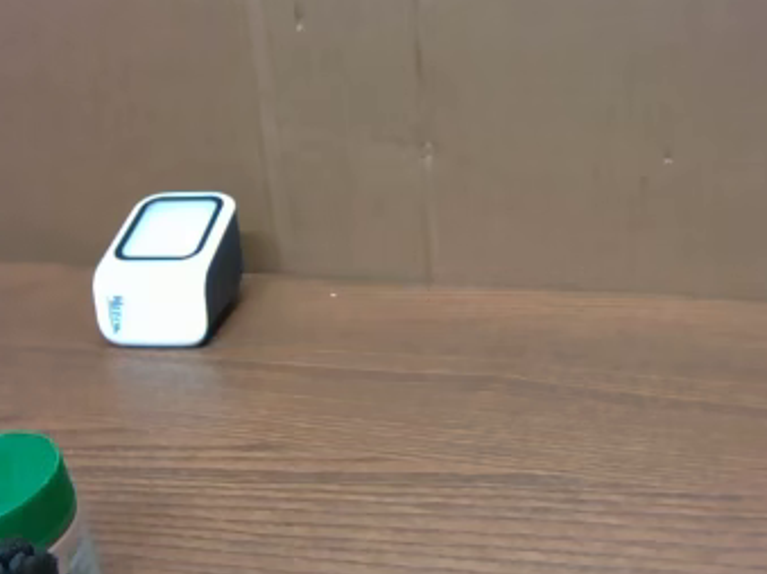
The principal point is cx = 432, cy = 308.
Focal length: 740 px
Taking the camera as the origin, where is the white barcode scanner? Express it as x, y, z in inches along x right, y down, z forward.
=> (-7.7, -1.1, 21.6)
